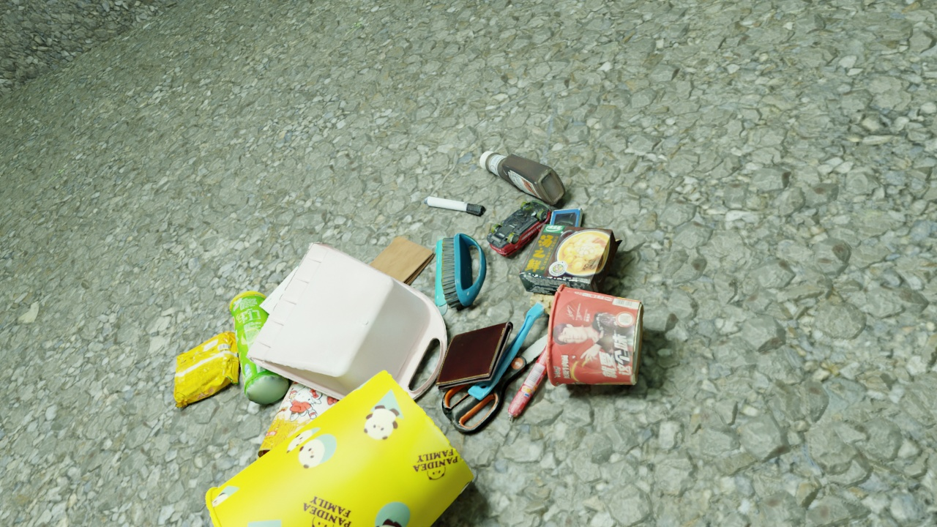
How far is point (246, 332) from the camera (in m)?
1.126
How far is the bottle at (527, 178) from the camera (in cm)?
117.5
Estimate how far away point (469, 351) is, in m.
0.966
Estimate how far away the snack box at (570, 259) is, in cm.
98.4
